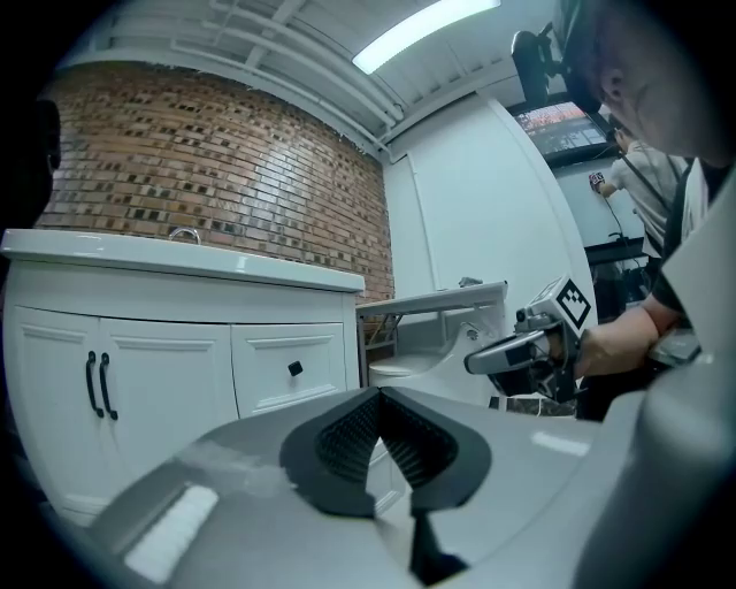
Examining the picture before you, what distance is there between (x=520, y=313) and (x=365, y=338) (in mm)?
906

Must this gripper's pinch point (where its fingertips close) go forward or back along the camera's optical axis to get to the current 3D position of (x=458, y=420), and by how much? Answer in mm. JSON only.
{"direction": "back", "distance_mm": 49}

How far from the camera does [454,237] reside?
3.838 ft

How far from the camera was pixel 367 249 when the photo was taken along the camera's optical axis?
133.0 cm

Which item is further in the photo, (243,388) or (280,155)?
(280,155)

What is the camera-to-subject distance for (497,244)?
979mm

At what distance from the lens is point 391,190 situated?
158.7cm

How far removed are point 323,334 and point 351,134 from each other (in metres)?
2.11

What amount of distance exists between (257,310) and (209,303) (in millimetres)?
102

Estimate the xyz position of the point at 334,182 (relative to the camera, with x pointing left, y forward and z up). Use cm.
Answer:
(28.4, 119.4, 88.2)

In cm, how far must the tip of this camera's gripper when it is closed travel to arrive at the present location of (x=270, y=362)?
34.9

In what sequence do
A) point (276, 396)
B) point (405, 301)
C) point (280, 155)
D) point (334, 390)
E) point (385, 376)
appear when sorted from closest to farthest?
point (276, 396), point (334, 390), point (405, 301), point (385, 376), point (280, 155)

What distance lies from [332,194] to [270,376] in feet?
4.09

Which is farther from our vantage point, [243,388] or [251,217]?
[251,217]

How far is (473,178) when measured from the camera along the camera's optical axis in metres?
1.08

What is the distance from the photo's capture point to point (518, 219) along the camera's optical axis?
2.909 ft

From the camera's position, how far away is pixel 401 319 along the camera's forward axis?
1.38 m

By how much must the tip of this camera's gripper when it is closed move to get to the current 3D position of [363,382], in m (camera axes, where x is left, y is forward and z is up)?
(0.048, 0.866, -0.468)

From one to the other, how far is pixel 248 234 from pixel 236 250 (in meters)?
0.11

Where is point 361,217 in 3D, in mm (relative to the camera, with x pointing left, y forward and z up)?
(73, 1343, 634)

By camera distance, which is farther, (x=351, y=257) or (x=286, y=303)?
(x=351, y=257)

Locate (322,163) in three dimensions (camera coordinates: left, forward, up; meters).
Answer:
(0.374, 1.138, 1.029)

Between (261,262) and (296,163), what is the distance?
1.09 metres

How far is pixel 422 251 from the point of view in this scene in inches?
52.41

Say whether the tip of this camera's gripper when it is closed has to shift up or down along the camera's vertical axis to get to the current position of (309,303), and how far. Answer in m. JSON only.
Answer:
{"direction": "up", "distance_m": 0.034}

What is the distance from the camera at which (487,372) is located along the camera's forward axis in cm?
18.5

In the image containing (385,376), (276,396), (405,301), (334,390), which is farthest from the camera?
(385,376)
